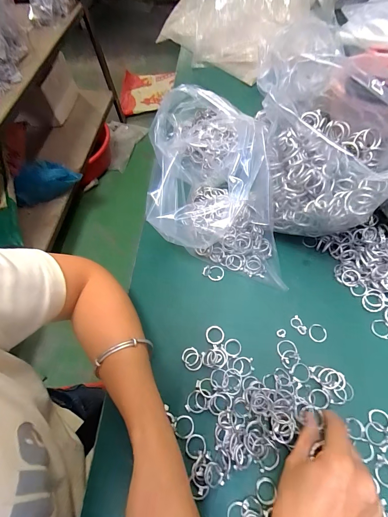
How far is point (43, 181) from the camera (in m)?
1.095
